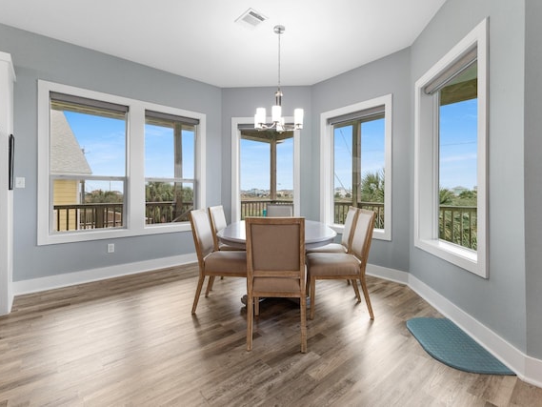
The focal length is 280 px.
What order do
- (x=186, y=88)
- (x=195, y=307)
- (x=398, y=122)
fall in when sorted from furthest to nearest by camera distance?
(x=186, y=88) → (x=398, y=122) → (x=195, y=307)

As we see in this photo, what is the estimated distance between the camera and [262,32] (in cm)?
301

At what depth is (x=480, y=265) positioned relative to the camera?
1971 millimetres

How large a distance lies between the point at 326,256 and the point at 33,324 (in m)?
2.52

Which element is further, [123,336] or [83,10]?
[83,10]

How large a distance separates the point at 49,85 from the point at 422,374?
4.37 m

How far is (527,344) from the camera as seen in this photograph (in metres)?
1.61

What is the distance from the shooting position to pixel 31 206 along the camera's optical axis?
311cm

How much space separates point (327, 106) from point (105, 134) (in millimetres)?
3111

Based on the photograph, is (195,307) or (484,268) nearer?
(484,268)

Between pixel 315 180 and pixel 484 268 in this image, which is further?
pixel 315 180

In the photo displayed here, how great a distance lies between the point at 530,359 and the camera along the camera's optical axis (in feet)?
5.24

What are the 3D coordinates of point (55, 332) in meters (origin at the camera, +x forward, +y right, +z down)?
(2.23, -1.68, 1.01)

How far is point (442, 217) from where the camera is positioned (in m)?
2.94

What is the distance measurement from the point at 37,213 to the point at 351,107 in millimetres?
4022

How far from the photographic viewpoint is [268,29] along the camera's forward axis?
293 cm

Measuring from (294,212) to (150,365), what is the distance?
3030 millimetres

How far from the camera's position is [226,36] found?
10.2 ft

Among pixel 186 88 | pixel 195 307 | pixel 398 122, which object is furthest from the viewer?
pixel 186 88

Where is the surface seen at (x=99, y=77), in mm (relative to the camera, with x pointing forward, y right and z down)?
(3498, -2112, -1553)

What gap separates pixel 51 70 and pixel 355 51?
3.51 meters

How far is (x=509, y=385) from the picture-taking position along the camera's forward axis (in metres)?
1.56

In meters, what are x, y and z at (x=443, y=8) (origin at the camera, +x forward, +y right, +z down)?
(2.50, 1.57, -1.78)
